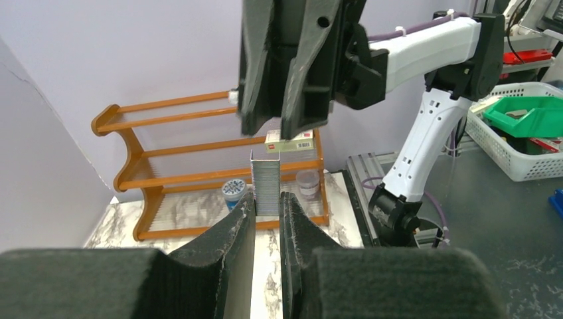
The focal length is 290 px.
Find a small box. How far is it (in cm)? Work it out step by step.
Location: (301, 143)
Edge pixels: (265, 141), (312, 138)
Size in pixels = √((312 − 265)² + (141 − 138)²) = 47 px
True size ≈ 11.0 cm
Depth = focal length × true size / size in pixels = 290 × 11.0 / 47 = 67.9 cm
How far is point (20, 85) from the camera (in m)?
0.656
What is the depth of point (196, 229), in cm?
71.0
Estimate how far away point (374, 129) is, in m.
0.819
